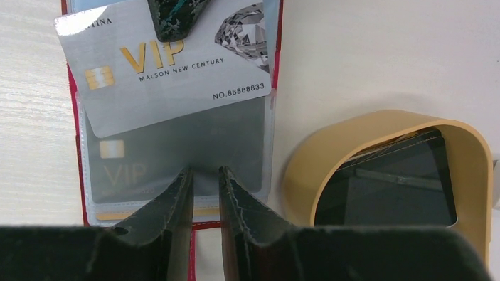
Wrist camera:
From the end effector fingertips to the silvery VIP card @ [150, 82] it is 1.9 in.
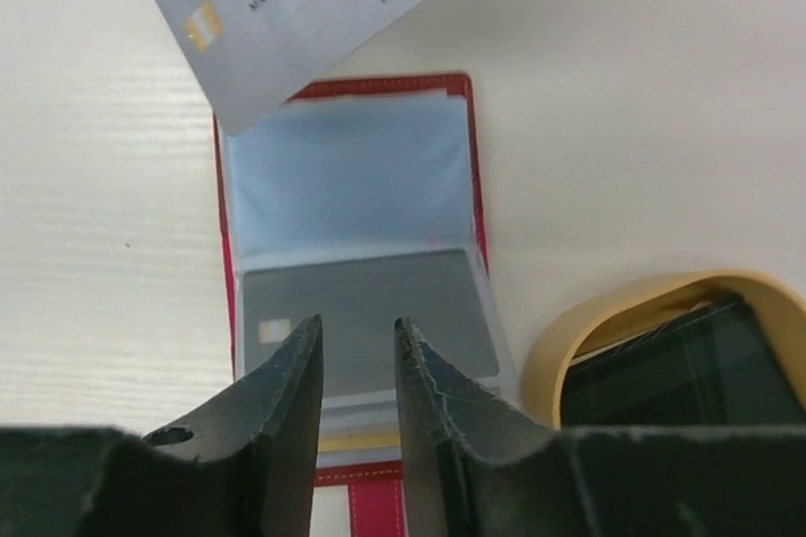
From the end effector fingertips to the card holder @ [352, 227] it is 2.9 in.
